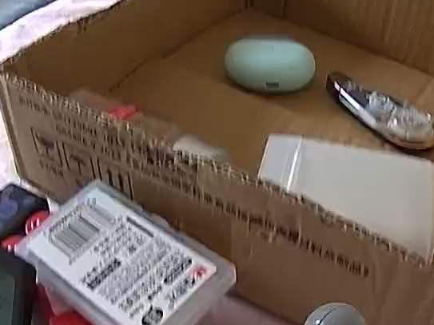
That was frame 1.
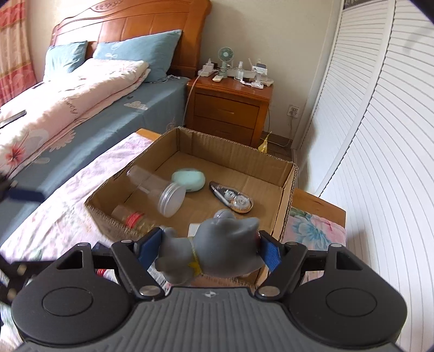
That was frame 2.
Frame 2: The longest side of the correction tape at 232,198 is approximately 8.3 cm.
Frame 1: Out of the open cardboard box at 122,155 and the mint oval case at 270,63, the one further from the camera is the mint oval case.
